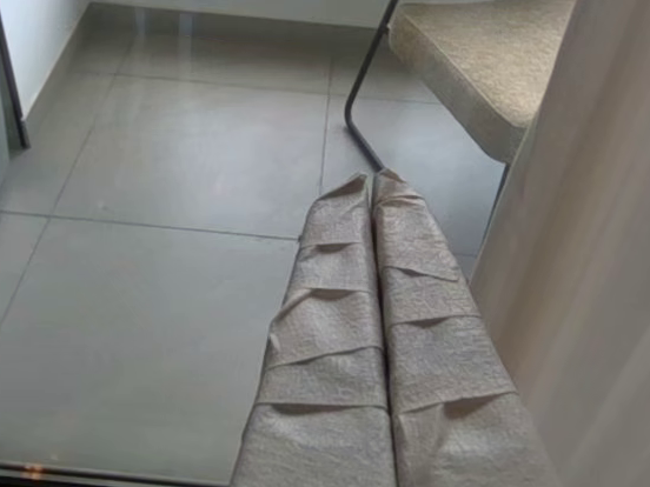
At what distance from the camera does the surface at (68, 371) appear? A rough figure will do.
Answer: approximately 1.4 m
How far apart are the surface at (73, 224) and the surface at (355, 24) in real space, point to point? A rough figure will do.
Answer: approximately 1.0 m
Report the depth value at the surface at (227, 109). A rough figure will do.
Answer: approximately 1.9 m
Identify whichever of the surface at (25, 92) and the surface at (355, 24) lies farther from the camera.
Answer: the surface at (355, 24)
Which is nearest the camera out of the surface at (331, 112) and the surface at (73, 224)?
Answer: the surface at (73, 224)
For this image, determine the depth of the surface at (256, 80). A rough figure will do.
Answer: approximately 2.0 m
